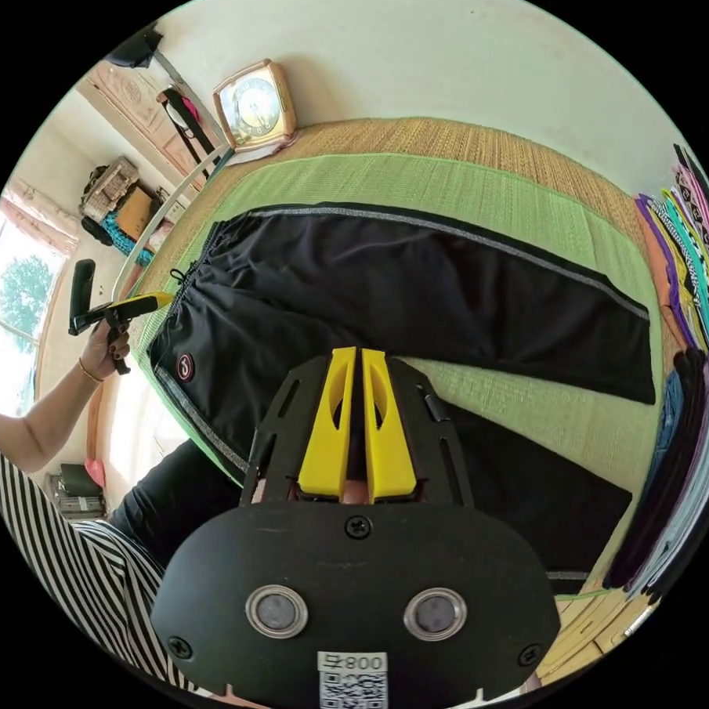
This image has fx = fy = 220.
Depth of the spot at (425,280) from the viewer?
0.233 m
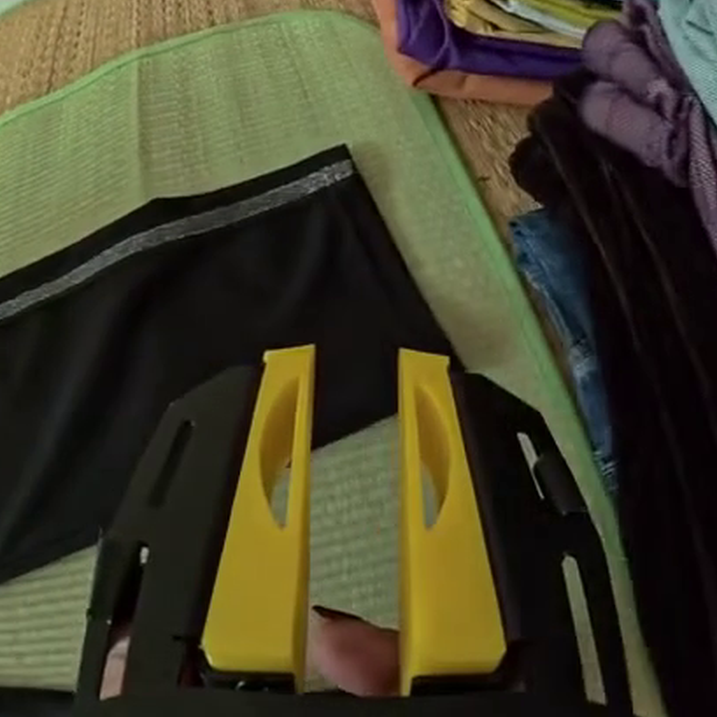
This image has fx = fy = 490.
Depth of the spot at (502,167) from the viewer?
0.263 m
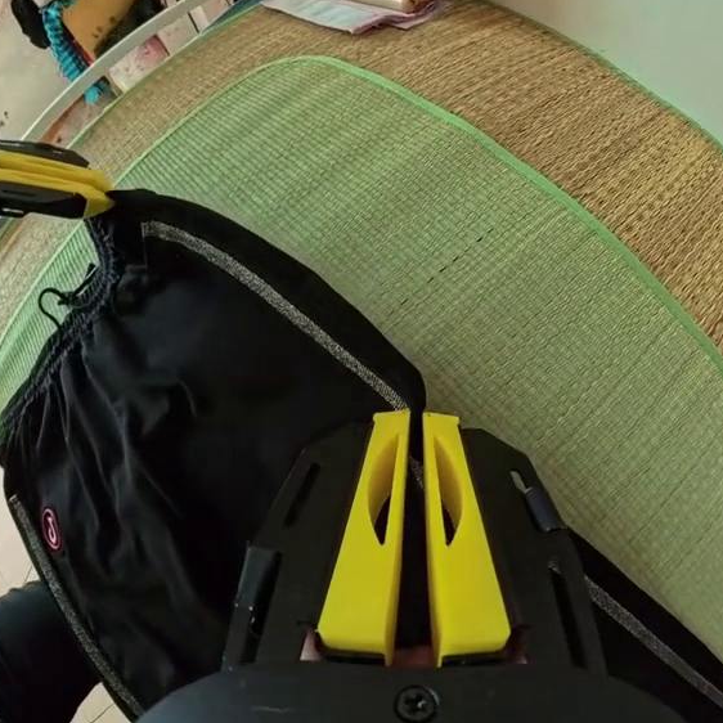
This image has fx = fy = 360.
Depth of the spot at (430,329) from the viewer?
0.242 m
